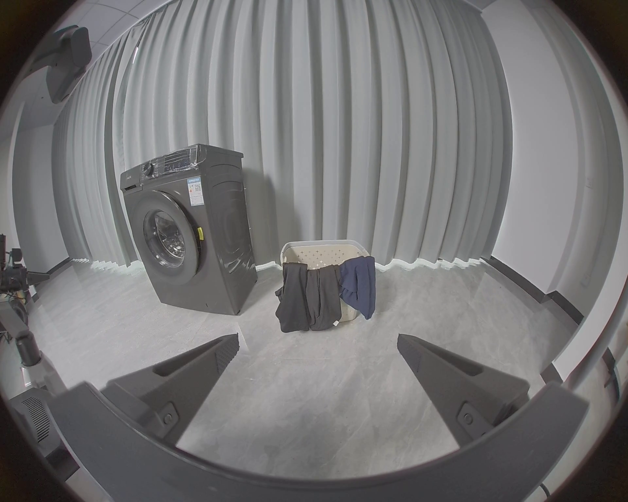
In the actual world, the dark grey garment at (321, 290) is how far from the beige laundry basket at (315, 253)?
Answer: 28.7 cm
Give me the direct distance from the dark grey washing machine at (184, 197) to the navy garment at (356, 271).
Answer: 75.0 cm
Tell me how far into the scene the dark grey washing machine sits, measured from the camera.
Answer: 57.0 cm
Not the length, the width: how wide is the dark grey garment at (321, 290)?
Answer: 13.1 cm
Which one is less deep in the scene, the dark grey garment at (321, 290) or the beige laundry basket?
Answer: the dark grey garment
